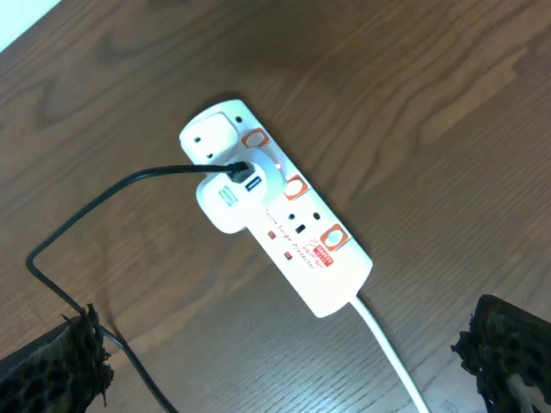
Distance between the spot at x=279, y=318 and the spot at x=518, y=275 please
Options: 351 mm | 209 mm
209 mm
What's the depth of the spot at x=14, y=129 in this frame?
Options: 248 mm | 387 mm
387 mm
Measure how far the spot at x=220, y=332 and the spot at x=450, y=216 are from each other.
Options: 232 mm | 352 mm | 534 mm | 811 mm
232 mm
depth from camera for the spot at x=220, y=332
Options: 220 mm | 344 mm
344 mm
